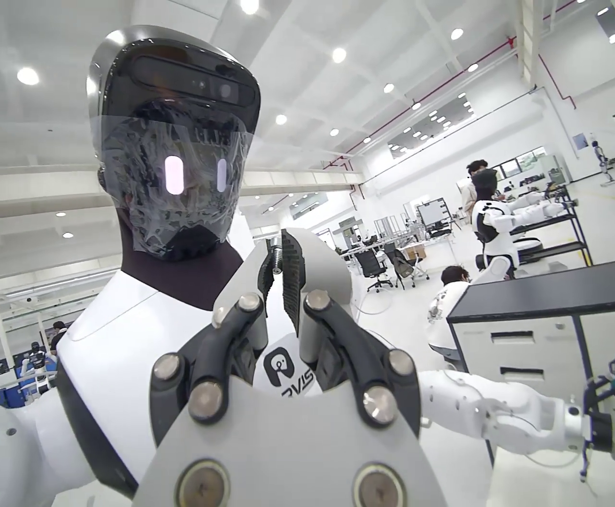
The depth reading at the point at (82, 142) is 3.5 m.
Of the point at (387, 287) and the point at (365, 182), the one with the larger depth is the point at (365, 182).
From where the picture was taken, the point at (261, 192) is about 5.8 m away.
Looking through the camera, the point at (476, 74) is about 4.0 m away.
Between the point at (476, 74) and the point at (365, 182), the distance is 3.3 m.
